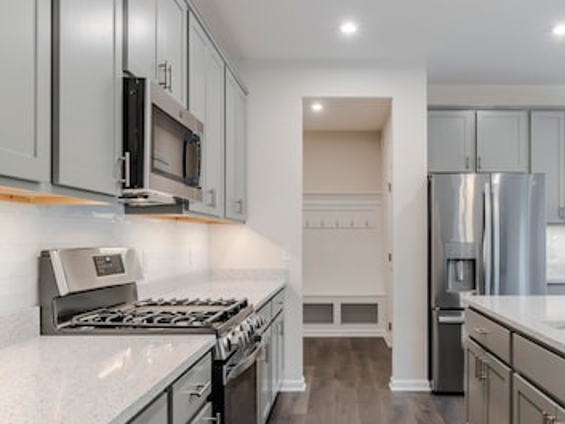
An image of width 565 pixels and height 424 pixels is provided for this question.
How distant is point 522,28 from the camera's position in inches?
129

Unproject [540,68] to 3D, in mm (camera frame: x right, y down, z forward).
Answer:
(2243, -1254, 4001)

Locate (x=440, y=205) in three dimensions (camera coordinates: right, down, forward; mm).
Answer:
(1276, -50, 3757)

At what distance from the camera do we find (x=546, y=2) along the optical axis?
2.90 m

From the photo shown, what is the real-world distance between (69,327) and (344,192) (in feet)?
14.6

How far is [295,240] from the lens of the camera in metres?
4.01

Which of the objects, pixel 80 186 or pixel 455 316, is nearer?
pixel 80 186

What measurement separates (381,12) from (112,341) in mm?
2575

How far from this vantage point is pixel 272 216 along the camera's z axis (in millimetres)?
4037

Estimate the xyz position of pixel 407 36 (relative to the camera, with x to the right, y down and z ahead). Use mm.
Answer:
(923, -1280, 3510)

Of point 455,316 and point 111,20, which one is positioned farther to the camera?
point 455,316

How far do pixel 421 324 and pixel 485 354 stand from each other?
1600 mm

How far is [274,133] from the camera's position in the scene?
4074 millimetres

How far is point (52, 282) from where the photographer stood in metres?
1.89

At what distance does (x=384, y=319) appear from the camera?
18.8 ft

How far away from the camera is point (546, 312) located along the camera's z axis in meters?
2.04

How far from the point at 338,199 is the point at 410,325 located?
2.44 metres

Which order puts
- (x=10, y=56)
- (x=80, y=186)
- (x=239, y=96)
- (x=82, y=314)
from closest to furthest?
(x=10, y=56) < (x=80, y=186) < (x=82, y=314) < (x=239, y=96)

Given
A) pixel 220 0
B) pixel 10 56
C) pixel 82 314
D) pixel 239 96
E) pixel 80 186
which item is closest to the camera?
pixel 10 56

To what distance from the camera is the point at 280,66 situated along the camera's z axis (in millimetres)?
4102

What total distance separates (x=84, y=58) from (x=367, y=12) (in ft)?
7.15

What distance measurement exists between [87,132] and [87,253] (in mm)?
752
